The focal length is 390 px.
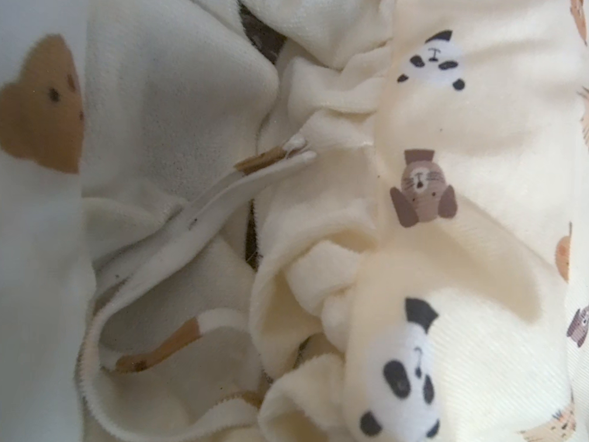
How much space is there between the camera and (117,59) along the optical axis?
151mm

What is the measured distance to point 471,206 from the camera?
0.367ft

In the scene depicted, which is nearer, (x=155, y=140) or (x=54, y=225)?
(x=54, y=225)

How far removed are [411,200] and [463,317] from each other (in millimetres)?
37

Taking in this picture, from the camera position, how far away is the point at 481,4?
0.15 m

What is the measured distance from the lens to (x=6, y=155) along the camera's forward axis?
106 millimetres

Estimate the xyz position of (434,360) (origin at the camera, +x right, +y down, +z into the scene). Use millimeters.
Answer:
(32, 30, 84)

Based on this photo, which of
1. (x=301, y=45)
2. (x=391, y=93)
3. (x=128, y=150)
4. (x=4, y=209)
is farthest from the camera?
(x=301, y=45)

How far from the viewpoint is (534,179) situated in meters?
0.13

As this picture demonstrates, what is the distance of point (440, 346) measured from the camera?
8.6cm

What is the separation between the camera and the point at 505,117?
0.13 meters

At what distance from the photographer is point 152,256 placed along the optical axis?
14.3 cm

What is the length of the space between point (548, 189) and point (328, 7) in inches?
4.39

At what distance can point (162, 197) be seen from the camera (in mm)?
161

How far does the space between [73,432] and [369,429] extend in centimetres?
8.0

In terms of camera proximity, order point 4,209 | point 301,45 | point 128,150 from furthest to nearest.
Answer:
point 301,45 > point 128,150 > point 4,209

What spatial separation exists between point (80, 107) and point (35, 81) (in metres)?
0.02

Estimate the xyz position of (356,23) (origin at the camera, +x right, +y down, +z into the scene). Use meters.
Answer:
(0.027, -0.076, 0.164)

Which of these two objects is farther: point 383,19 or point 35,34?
point 383,19

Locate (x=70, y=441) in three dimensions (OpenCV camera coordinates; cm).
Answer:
(-5.4, 5.3, 11.3)

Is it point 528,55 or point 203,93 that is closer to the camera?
point 528,55

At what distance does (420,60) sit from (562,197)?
7.7cm

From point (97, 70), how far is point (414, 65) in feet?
0.34
